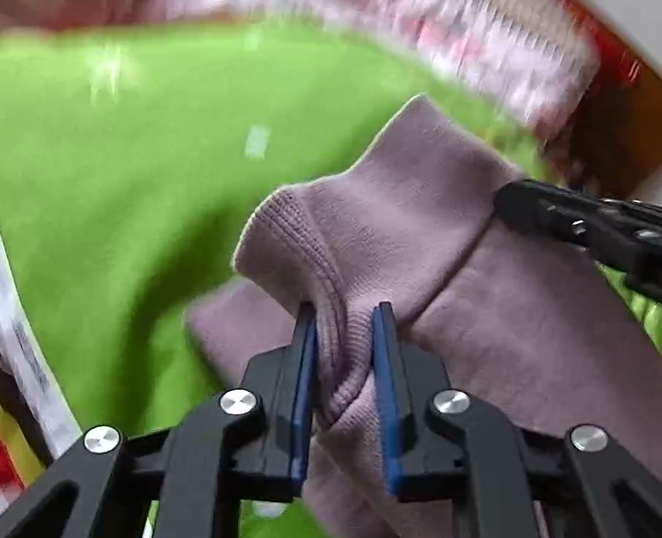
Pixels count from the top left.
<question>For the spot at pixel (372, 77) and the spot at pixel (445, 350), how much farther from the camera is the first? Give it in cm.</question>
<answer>about 15.2 centimetres</answer>
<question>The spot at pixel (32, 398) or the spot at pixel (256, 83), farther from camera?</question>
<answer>the spot at pixel (256, 83)</answer>
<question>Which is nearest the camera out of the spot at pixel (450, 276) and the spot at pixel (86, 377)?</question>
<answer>the spot at pixel (86, 377)</answer>
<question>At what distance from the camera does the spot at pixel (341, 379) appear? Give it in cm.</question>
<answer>about 12.4 centimetres</answer>
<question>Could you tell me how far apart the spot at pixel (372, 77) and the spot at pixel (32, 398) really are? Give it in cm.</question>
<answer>about 28.0 centimetres</answer>
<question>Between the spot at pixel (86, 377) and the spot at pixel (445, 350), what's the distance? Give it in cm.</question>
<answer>about 11.8 centimetres</answer>
